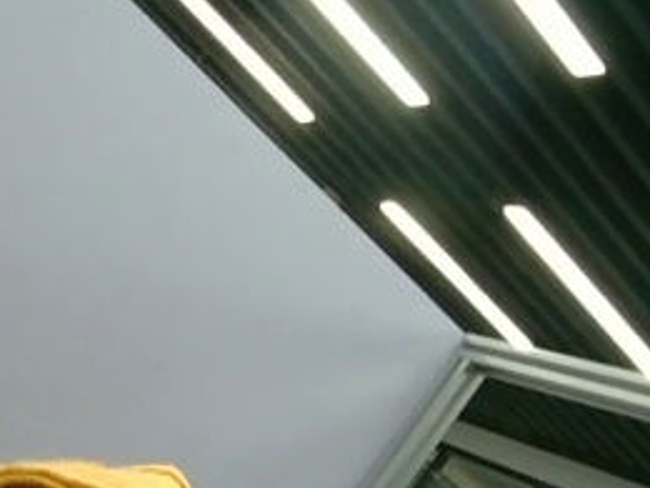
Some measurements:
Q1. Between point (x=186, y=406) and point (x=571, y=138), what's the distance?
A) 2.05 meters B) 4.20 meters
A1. A

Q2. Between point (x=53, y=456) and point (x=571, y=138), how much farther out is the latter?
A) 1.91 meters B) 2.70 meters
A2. A

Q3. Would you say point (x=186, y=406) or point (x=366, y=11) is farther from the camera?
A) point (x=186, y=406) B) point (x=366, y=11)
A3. B

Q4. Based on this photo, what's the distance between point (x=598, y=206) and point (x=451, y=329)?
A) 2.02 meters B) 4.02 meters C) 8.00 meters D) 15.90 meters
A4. A

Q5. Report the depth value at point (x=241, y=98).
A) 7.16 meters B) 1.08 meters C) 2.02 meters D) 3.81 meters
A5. D

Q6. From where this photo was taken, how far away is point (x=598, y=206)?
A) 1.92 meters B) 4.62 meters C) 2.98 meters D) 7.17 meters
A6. C

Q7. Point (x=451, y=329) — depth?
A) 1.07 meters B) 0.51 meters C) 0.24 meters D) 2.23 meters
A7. A

